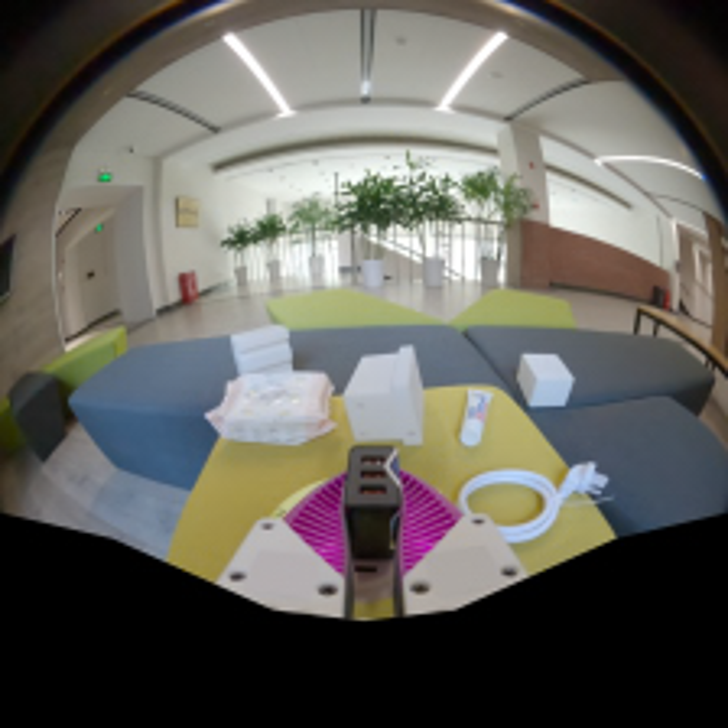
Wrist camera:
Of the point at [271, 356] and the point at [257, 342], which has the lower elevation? point at [271, 356]
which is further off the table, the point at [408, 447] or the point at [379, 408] point at [379, 408]
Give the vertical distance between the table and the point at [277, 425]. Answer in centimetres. 3.1
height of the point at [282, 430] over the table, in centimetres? 2.2
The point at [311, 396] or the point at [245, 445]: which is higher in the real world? point at [311, 396]
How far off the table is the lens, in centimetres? 21.8
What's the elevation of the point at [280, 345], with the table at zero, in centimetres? 4.2
